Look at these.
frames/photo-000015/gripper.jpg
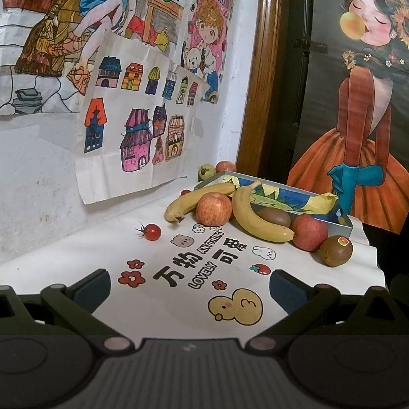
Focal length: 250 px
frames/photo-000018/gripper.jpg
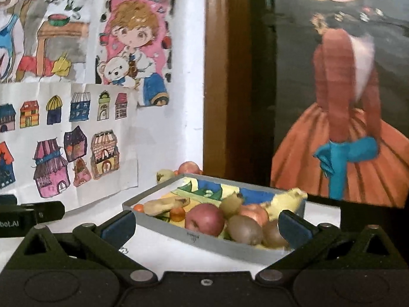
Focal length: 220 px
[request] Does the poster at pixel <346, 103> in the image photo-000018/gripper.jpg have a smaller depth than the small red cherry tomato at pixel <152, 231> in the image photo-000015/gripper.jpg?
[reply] no
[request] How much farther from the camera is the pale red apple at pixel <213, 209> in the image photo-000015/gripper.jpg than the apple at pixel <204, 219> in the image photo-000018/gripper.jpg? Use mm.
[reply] 74 mm
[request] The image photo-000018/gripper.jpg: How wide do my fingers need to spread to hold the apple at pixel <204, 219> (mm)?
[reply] about 70 mm
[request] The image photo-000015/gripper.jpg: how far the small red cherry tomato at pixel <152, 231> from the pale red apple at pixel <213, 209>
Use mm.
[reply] about 122 mm
